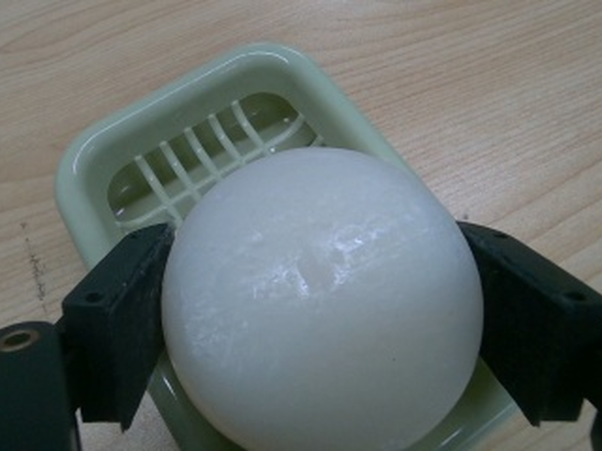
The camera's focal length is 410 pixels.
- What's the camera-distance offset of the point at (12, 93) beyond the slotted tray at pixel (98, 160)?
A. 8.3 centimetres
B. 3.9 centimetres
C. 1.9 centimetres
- B
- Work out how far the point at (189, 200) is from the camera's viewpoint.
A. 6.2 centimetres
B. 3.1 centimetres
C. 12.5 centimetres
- C
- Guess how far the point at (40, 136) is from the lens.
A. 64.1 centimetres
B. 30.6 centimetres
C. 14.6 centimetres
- C
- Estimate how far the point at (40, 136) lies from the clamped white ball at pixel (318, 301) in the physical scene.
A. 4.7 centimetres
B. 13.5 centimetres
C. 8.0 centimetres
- B
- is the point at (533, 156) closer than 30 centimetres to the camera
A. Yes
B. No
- A
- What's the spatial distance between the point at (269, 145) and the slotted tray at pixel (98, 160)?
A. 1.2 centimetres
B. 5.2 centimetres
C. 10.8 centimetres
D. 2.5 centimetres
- B
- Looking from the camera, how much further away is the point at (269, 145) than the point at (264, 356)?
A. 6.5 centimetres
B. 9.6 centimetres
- A
